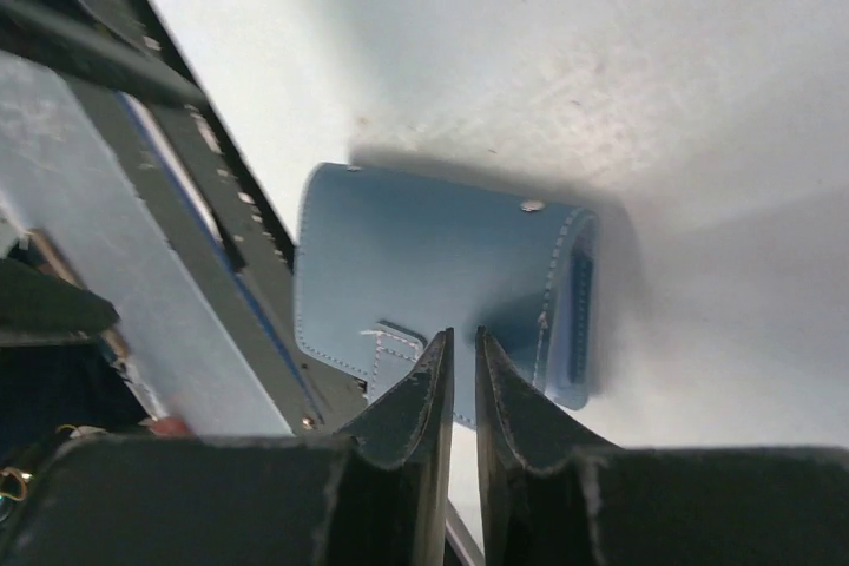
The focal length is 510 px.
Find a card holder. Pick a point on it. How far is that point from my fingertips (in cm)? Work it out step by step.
Where the fingertips would meet: at (463, 341), depth ≈ 14.9 cm
Card holder: at (432, 254), depth ≈ 15.3 cm
Ahead = object depth - fingertip depth = 15.3 - 14.9 = 0.4 cm
Right of the fingertips ≈ -0.9 cm
Down from the fingertips ≈ -2.6 cm
Straight-line distance = √(ahead² + right² + down²) = √(0.4² + (-0.9)² + (-2.6)²) = 2.8 cm
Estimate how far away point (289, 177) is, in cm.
22.4
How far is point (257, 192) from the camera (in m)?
0.247
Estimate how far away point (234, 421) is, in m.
0.447
